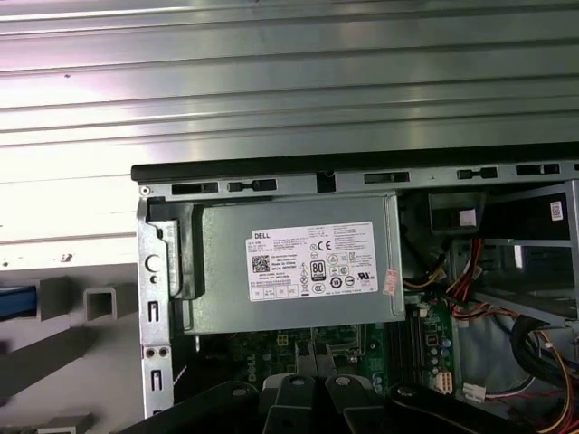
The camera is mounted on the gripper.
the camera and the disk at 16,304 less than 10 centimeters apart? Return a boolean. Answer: false
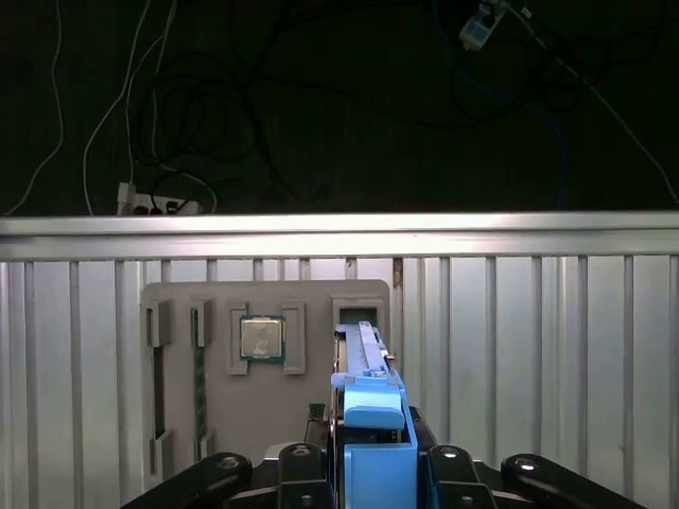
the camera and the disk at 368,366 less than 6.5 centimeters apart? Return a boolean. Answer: false
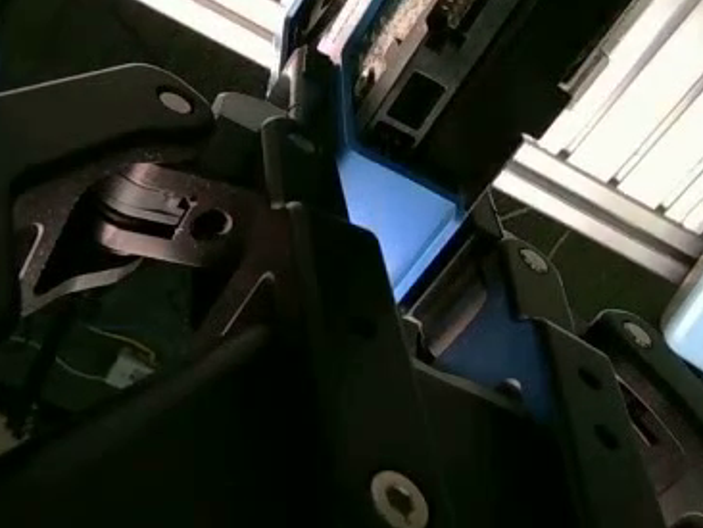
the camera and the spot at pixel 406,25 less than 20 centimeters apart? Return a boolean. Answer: true
